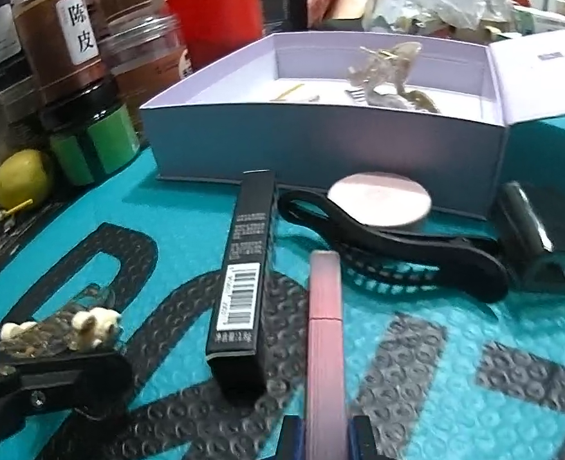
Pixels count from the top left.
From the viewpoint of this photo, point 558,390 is 114mm away.
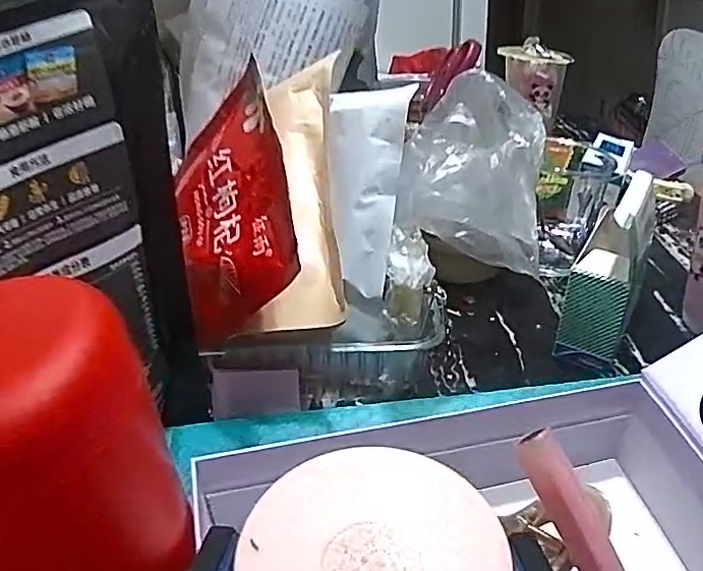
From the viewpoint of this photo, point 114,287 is 268mm away.
